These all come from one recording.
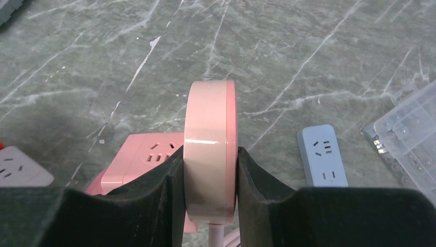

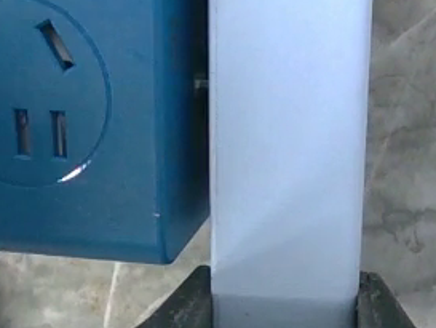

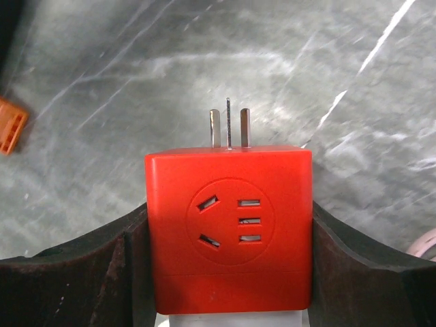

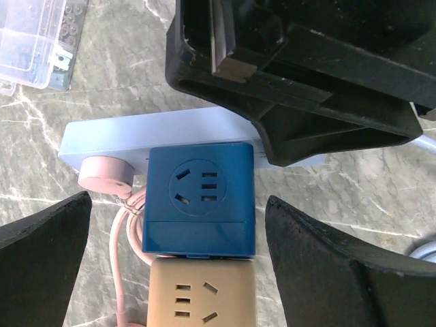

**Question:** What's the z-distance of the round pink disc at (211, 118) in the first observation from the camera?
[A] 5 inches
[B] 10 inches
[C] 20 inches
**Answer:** A

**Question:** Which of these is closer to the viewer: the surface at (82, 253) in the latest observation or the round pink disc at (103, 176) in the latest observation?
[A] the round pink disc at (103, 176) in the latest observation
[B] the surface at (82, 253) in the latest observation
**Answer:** B

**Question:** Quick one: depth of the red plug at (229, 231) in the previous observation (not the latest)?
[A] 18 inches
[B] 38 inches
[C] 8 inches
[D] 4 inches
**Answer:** D

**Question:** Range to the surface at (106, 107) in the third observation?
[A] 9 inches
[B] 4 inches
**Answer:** A

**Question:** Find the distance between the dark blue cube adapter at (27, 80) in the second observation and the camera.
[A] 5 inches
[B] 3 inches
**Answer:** A

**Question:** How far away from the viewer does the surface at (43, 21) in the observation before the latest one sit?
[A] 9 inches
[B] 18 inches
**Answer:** A

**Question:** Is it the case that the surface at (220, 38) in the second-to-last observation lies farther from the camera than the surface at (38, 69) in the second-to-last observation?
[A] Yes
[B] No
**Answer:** B

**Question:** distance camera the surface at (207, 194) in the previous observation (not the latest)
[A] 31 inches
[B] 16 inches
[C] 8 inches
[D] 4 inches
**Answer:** D

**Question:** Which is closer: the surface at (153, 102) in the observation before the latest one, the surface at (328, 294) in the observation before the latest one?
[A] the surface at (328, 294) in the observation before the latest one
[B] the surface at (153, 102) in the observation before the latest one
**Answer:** A

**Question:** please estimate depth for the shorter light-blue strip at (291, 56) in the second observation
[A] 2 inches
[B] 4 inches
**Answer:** B

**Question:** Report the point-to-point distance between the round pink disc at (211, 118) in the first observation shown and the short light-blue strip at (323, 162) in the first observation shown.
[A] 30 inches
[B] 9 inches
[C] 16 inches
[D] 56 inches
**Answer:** B

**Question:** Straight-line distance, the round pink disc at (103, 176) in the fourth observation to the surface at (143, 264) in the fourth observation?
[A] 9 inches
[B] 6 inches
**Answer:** B

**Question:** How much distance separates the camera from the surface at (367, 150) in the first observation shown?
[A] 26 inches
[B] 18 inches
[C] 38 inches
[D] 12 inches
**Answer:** D

